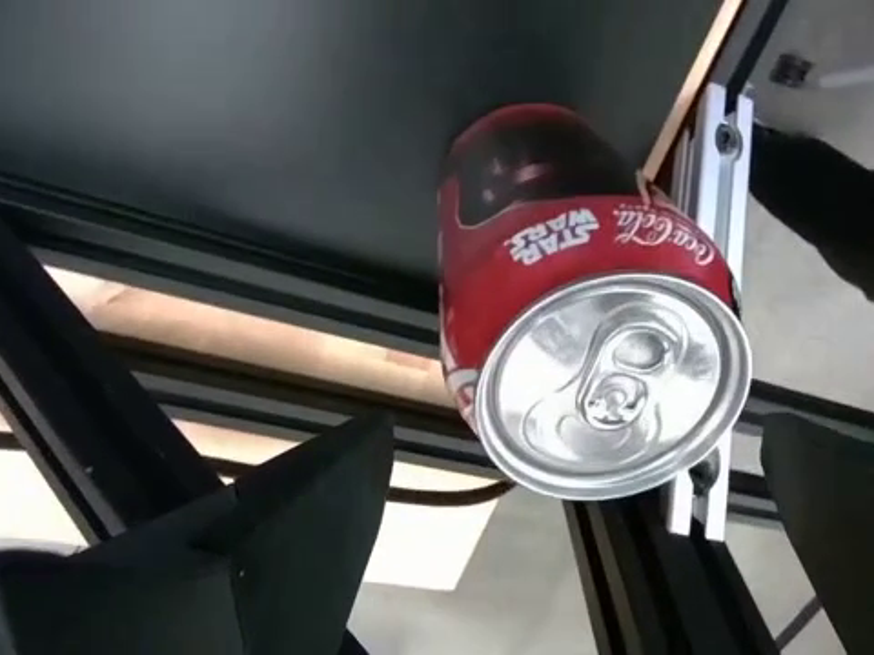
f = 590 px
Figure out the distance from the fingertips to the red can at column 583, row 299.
About 1.0 inches.
